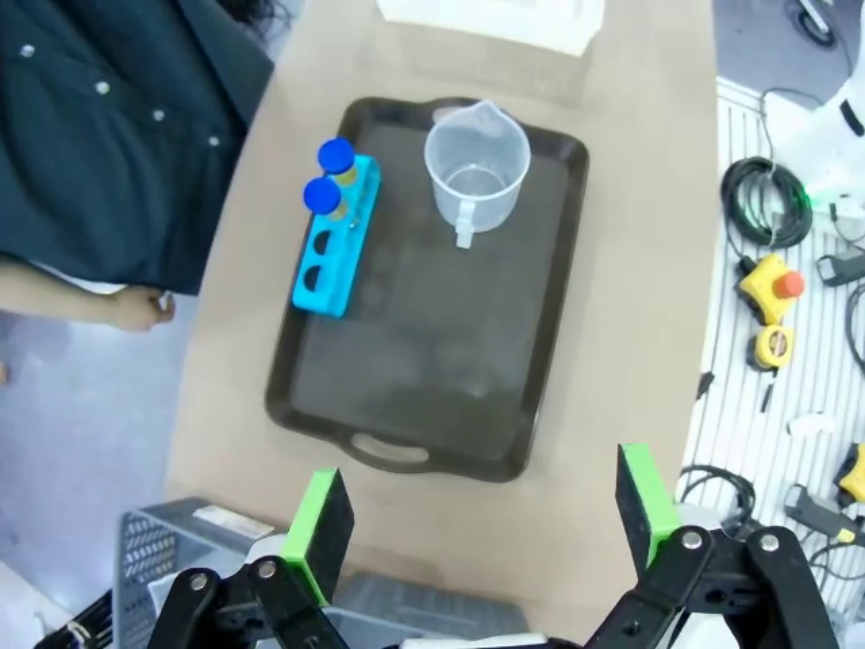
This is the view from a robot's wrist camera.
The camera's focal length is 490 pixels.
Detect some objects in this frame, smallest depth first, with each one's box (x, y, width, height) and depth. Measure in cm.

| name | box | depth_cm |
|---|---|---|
| gray plastic crate | [114, 499, 413, 150] | 39.7 |
| blue-capped test tube | [303, 177, 46, 43] | 43.0 |
| blue-capped test tube | [318, 138, 39, 49] | 43.3 |
| blue test tube rack | [292, 138, 89, 180] | 46.2 |
| brown serving tray | [266, 97, 323, 384] | 52.4 |
| clear plastic measuring cup | [424, 100, 107, 149] | 53.2 |
| yellow tape measure | [749, 324, 44, 48] | 59.7 |
| coiled black cable | [680, 464, 76, 71] | 60.2 |
| coiled black cable | [845, 284, 20, 91] | 62.2 |
| coiled black cable | [720, 157, 92, 100] | 64.0 |

